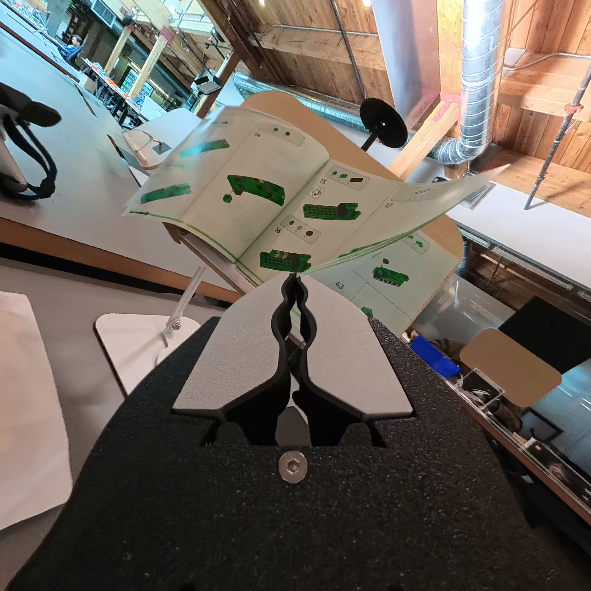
Input: How far from the camera would you say point (134, 256) is, in cm? Round it. Use a full sentence.
Output: Point (134, 256) is at a depth of 40 cm.
Input: what depth is the instruction booklet at (255, 198) at
Answer in cm. Round it. Use a full sentence.
Output: The range from the camera to the instruction booklet at (255, 198) is 26 cm.
Input: Is the distance from the camera to point (362, 261) smaller than the distance from the camera to point (466, 326)? (yes/no)
Output: yes
Input: In the actual world, point (362, 261) is how far from the instruction booklet at (255, 198), in cm? Round it. Use a full sentence.
Output: The segment joining point (362, 261) and the instruction booklet at (255, 198) has a length of 14 cm.
Input: Looking at this photo, what's the depth of point (6, 60), in cm? Round it. Use a full sentence.
Output: In this image, the depth of point (6, 60) is roughly 91 cm.
